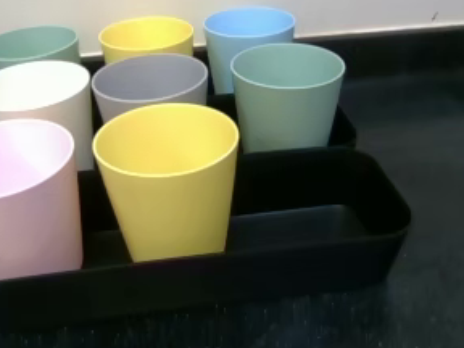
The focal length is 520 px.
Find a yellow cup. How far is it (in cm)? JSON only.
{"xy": [165, 149], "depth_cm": 30.2}
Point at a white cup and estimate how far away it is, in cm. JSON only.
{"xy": [39, 89], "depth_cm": 35.2}
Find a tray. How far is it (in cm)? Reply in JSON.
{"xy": [318, 208], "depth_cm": 35.3}
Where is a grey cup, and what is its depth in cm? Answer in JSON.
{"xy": [150, 79], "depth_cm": 36.9}
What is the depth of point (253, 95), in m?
0.334
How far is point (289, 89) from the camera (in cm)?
32.2
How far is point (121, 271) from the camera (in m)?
0.260
